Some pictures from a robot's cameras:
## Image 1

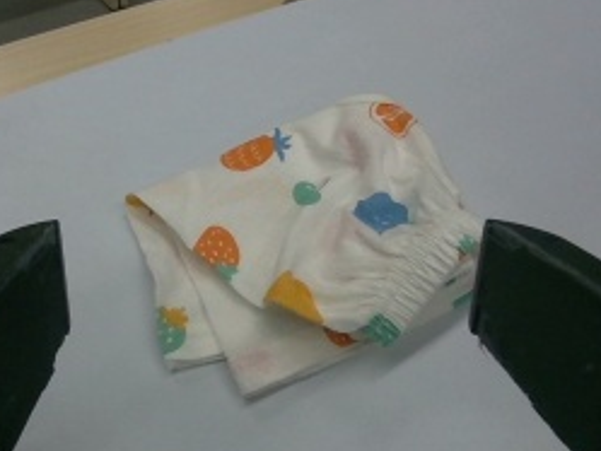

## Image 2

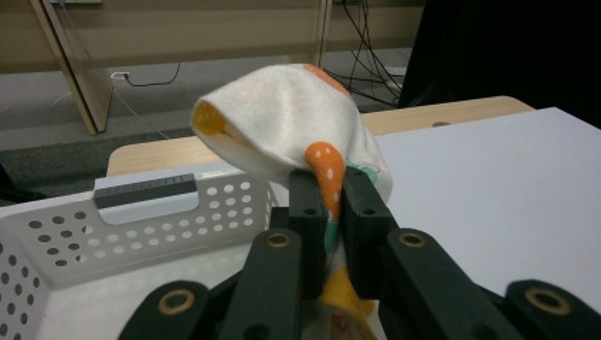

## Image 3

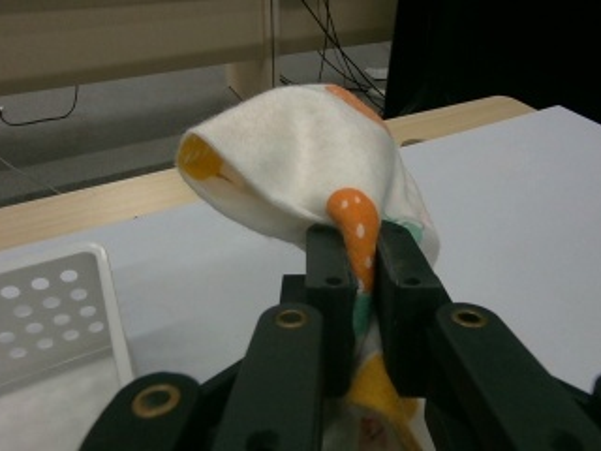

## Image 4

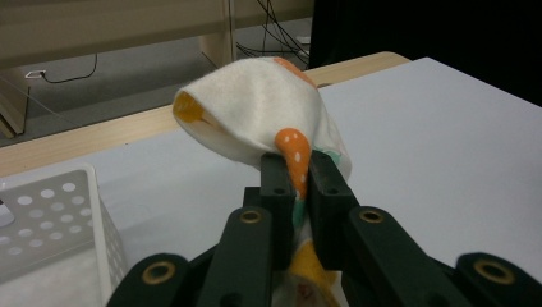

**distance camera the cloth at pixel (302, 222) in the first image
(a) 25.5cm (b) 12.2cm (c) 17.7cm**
a

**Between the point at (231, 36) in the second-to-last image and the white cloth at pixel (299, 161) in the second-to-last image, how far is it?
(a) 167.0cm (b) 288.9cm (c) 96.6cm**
a

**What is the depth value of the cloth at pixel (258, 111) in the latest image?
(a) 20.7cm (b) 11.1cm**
b

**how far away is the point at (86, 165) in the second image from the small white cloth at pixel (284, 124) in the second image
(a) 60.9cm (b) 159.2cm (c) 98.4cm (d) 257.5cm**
b

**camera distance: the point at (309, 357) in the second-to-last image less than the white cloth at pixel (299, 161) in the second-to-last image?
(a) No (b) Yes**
b

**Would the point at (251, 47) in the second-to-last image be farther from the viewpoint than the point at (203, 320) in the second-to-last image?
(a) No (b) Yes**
b

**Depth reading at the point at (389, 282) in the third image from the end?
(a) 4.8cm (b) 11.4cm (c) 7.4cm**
c

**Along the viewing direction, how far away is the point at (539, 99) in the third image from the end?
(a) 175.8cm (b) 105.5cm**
b

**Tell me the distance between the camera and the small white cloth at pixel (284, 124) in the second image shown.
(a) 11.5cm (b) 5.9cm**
a

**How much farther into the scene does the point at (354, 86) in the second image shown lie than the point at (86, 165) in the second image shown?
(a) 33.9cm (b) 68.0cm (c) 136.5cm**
b

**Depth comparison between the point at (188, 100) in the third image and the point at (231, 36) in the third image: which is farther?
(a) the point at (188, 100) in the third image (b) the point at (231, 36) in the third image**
a

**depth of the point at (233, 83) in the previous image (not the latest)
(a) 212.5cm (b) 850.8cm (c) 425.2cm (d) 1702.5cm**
a

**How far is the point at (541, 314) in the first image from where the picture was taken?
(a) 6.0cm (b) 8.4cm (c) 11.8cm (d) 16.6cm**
b

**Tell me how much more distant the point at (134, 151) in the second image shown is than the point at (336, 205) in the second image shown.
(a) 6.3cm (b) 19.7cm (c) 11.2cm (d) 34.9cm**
d

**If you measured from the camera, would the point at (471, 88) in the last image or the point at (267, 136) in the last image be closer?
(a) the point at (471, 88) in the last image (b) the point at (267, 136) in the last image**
b

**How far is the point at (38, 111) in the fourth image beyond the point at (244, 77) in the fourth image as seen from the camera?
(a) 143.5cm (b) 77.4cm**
a

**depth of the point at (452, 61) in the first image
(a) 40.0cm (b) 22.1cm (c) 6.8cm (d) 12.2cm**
a

